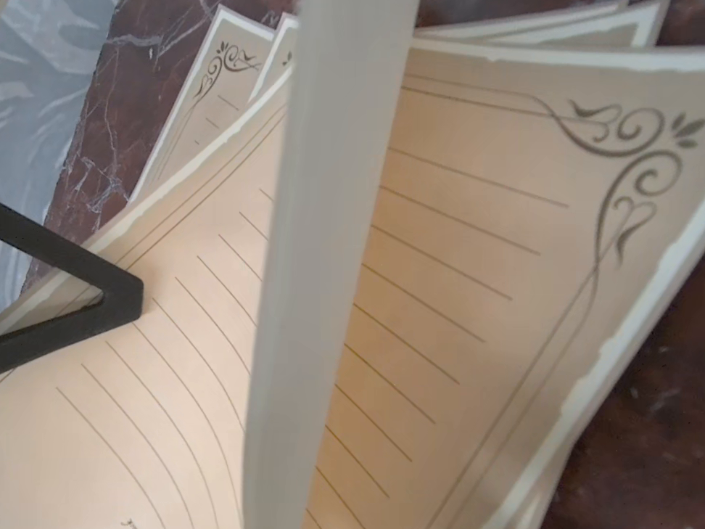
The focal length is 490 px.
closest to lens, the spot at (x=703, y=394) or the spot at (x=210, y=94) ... The spot at (x=703, y=394).
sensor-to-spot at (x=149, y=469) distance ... 16.4 centimetres.
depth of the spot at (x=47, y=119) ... 40.8 centimetres.
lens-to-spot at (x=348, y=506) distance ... 14.4 centimetres.
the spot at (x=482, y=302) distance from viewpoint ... 13.9 centimetres.
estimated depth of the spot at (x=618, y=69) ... 13.8 centimetres.
